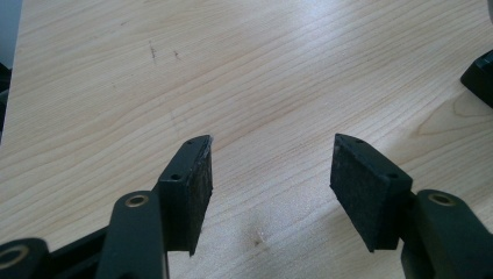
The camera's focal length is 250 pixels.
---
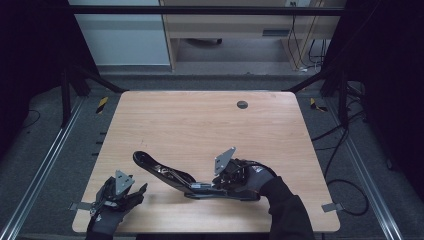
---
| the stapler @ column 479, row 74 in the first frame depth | 154 mm. |
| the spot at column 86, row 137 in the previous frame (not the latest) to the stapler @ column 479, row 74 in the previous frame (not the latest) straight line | 279 mm. |
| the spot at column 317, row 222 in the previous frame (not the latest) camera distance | 139 mm. |
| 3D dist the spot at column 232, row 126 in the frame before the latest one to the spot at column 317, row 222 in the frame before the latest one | 86 mm. |
